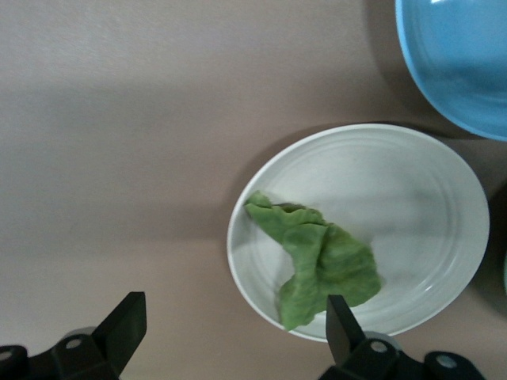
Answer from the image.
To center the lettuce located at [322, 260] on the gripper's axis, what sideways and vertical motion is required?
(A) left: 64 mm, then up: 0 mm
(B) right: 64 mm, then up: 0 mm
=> B
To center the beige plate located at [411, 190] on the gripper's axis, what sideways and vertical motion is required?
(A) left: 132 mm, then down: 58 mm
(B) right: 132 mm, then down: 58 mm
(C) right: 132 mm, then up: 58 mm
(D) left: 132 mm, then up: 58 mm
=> C
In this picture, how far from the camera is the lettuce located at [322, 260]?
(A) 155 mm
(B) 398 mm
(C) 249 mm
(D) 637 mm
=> C
